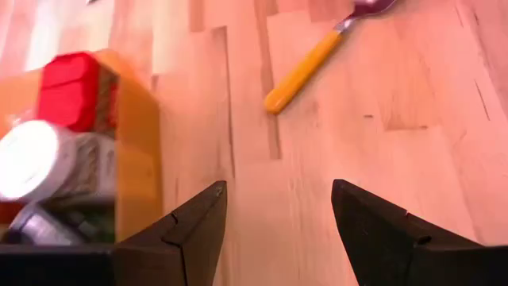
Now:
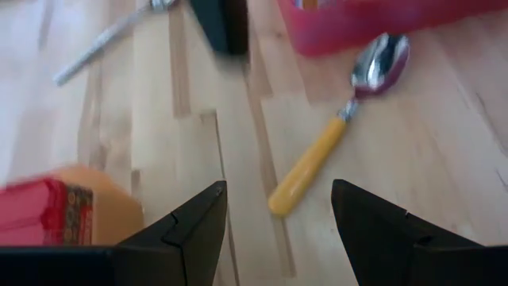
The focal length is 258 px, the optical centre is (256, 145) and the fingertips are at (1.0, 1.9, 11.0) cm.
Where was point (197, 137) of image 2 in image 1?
[208, 48]
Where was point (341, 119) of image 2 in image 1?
[337, 32]
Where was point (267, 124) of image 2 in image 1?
[270, 38]
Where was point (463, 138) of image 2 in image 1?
[450, 53]
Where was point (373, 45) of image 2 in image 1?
out of view
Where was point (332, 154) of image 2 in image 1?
[326, 62]
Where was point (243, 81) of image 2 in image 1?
[252, 2]
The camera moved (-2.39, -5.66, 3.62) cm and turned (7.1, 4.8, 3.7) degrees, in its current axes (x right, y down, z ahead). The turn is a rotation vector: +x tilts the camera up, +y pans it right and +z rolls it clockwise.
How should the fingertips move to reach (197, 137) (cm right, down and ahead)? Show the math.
Same point in image 1: (208, 48)
Lens distortion: small
Without the rotation = (208, 48) rotated by (-7.1, -4.8, -3.7) degrees = (182, 85)
Parallax in y = 85 - 137 = -52 px
Pixels from centre = 85 - 145 = -60 px
Depth = (focal length · move down - pixels from centre · move ahead) / parallax = (258 · (-5.66) - (-60) · 3.62) / (-52) = (-1460.28 - (-217.2)) / (-52) = -1243.08 / (-52) = 23.9 cm
Right of the camera = (x - centre x) · depth / focal length = (197 - 256) · 23.9 / 258 = -5.5 cm
Down from the camera = (y - centre y) · depth / focal length = (137 - 145) · 23.9 / 258 = -0.7 cm
Offset = (right, down, depth) - fingertips = (-5.5, -0.7, 23.9) - (1.0, 1.9, 11.0) = (-6.5, -2.6, 12.9) cm
Between the fingers? no
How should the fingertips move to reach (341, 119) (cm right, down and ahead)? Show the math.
Same point in image 1: (337, 32)
Lens distortion: small
Without the rotation = (337, 32) rotated by (-7.1, -4.8, -3.7) degrees = (305, 66)
Parallax in y = 66 - 119 = -53 px
Pixels from centre = 66 - 145 = -79 px
Depth = (focal length · move down - pixels from centre · move ahead) / parallax = (258 · (-5.66) - (-79) · 3.62) / (-53) = (-1460.28 - (-285.98)) / (-53) = -1174.3 / (-53) = 22.2 cm
Right of the camera = (x - centre x) · depth / focal length = (341 - 256) · 22.2 / 258 = 7.3 cm
Down from the camera = (y - centre y) · depth / focal length = (119 - 145) · 22.2 / 258 = -2.2 cm
Offset = (right, down, depth) - fingertips = (7.3, -2.2, 22.2) - (1.0, 1.9, 11.0) = (6.3, -4.1, 11.2) cm
Between the fingers? no
